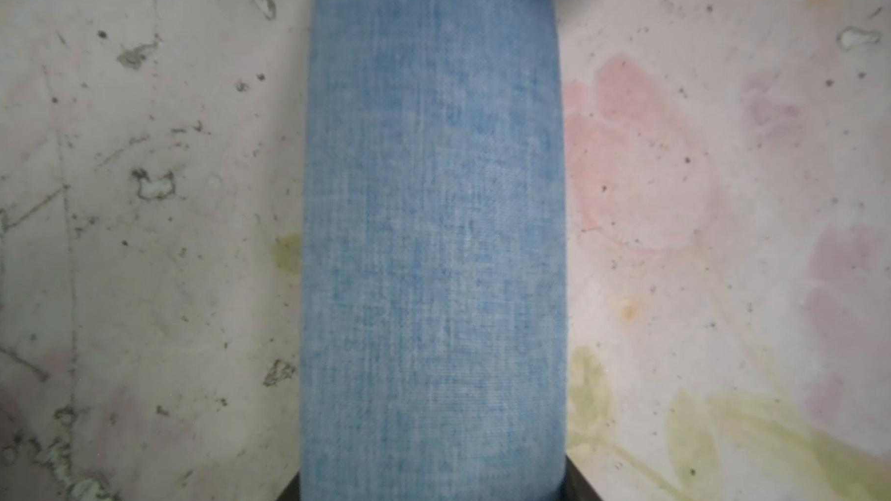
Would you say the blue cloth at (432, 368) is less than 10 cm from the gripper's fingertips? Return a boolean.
true
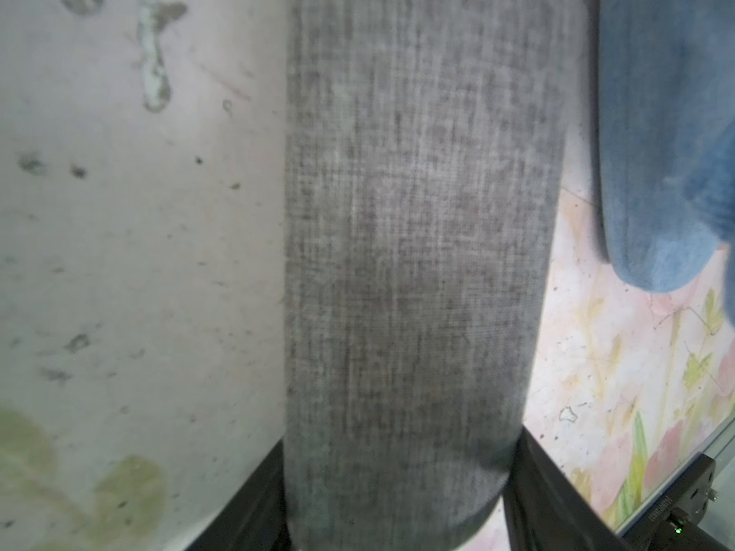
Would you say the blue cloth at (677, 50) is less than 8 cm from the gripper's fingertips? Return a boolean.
false
